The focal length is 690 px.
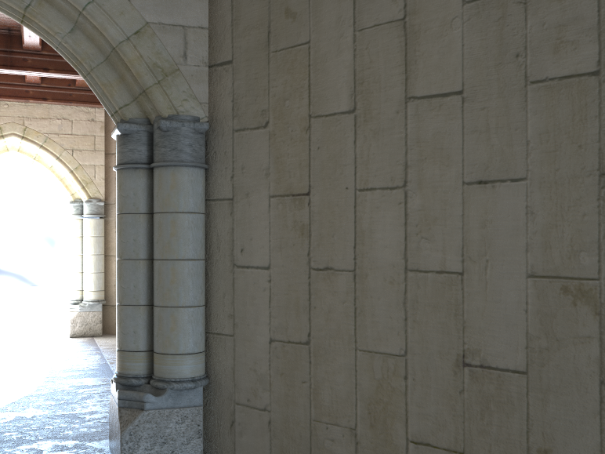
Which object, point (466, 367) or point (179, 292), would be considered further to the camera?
point (179, 292)

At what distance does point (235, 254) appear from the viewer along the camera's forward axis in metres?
3.44

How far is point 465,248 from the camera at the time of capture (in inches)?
103

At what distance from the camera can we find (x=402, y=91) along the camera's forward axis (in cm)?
283

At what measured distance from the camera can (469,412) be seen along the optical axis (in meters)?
2.59

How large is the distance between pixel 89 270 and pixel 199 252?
5804mm

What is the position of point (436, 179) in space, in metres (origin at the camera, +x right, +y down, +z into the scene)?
(0.52, -0.18, 2.71)

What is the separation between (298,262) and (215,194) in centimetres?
66

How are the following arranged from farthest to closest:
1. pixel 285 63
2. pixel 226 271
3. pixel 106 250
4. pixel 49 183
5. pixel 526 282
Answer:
pixel 49 183 → pixel 106 250 → pixel 226 271 → pixel 285 63 → pixel 526 282

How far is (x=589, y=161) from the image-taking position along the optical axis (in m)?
2.34

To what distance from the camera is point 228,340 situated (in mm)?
3454

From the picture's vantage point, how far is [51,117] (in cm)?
871

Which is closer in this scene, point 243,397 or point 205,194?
point 243,397

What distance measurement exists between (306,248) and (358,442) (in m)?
0.88

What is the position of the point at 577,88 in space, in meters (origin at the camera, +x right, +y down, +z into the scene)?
(0.92, -0.46, 2.38)

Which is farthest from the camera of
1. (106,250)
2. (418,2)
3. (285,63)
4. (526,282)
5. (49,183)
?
(49,183)

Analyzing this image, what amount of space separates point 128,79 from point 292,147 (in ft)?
3.00

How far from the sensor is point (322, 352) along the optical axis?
3.06 metres

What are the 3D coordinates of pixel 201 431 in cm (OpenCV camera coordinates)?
(-50, 102, 339)

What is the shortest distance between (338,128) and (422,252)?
2.23ft

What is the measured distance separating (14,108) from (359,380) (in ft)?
23.4

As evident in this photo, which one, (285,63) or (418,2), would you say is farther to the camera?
(285,63)

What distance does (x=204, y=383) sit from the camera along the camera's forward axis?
135 inches
